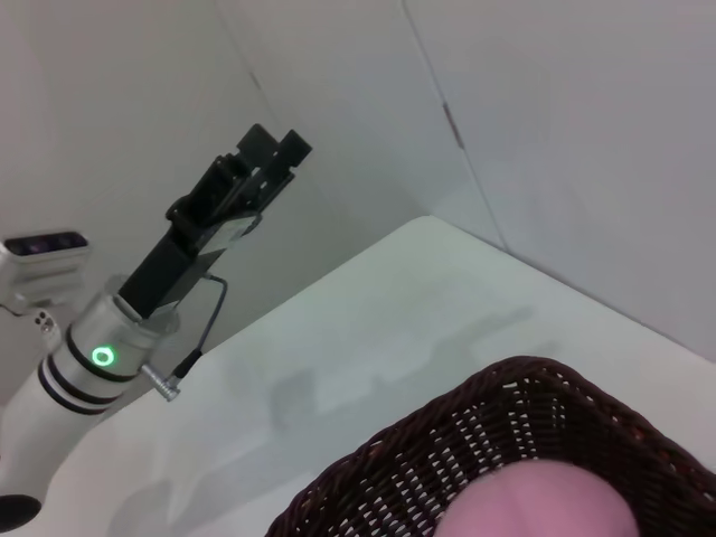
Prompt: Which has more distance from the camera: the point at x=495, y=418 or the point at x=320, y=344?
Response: the point at x=320, y=344

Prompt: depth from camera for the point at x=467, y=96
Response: roughly 56.7 centimeters

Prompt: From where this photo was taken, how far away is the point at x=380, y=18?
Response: roughly 62.7 centimeters

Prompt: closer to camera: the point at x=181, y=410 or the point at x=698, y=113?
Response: the point at x=698, y=113

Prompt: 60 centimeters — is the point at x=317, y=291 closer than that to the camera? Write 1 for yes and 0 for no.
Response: 0

